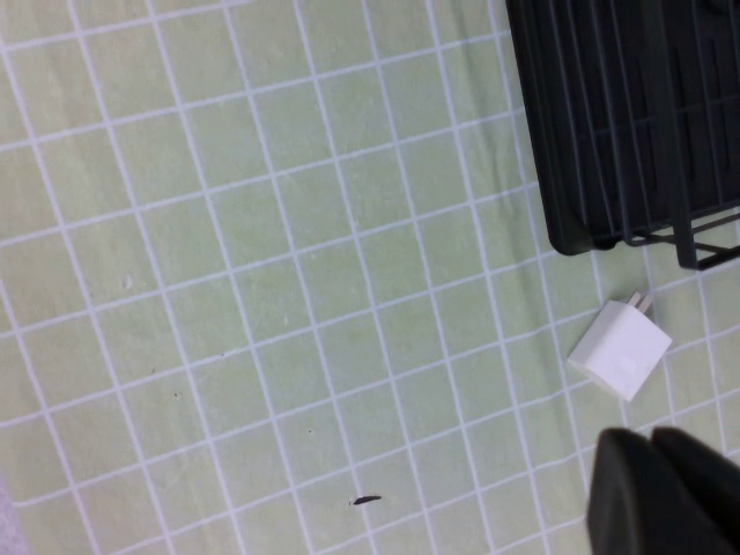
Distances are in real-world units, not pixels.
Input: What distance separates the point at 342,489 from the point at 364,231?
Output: About 169 mm.
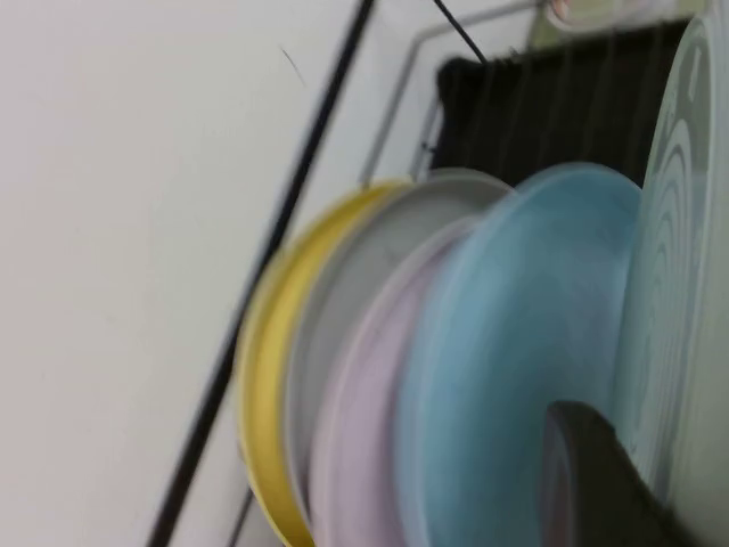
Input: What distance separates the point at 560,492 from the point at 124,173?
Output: About 325 mm.
